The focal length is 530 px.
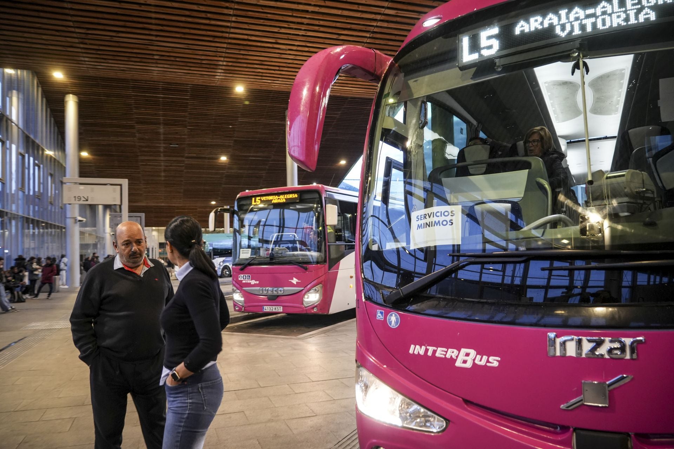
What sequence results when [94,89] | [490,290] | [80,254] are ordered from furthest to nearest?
[80,254] > [94,89] > [490,290]

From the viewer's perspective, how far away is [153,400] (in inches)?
130

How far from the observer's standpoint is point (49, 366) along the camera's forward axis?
293 inches

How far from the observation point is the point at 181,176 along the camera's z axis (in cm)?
3325

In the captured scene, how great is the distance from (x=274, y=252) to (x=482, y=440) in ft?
28.8

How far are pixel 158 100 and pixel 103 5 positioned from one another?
31.4 ft

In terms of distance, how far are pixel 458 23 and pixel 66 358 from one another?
25.4ft

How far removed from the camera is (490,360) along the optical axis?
2.06m

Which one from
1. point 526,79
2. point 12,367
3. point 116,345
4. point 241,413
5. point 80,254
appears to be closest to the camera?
point 526,79

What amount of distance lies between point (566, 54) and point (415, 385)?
1655mm

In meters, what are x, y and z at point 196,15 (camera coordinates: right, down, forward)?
(-2.95, -4.38, 11.00)

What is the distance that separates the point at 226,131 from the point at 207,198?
1734 centimetres

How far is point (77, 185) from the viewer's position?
40.3 ft

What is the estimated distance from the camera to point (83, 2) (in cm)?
1027

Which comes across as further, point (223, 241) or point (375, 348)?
point (223, 241)

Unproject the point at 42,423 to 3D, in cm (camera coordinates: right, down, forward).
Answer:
(-273, 185, 488)

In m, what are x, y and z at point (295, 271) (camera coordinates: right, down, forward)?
(-0.81, 0.92, 10.28)

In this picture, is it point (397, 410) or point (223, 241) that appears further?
point (223, 241)

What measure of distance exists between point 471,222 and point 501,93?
29.8 inches

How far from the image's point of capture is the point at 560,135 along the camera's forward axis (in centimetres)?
246

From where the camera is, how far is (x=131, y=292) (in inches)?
130

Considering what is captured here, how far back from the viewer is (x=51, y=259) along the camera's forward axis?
64.3 feet
